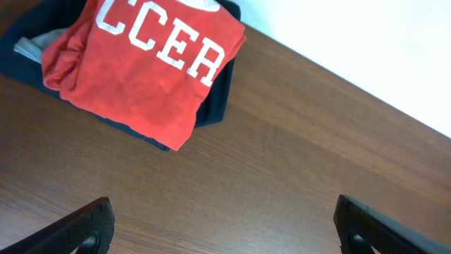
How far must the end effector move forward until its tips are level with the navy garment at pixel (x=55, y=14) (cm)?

26.8 centimeters.

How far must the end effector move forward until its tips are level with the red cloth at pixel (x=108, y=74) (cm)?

18.8 centimeters.

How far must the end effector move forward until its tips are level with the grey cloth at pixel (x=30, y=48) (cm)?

21.5 centimeters.

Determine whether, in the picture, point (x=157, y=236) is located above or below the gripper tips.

In the picture, point (x=157, y=236) is below the gripper tips.

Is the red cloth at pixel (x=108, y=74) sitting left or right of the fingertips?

Left, no doubt.

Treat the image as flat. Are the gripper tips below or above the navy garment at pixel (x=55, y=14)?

In the image, the gripper tips are below the navy garment at pixel (x=55, y=14).

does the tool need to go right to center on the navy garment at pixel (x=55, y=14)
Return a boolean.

false

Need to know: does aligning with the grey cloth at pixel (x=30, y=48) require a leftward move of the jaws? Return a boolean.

true

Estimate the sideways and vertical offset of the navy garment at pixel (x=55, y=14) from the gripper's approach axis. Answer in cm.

Go 22.9 centimeters to the left and 7.5 centimeters up.

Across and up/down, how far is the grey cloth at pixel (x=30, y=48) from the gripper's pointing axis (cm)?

Aligning the claw with the grey cloth at pixel (x=30, y=48) in the gripper's frame takes 23.5 centimeters to the left and 3.8 centimeters up.

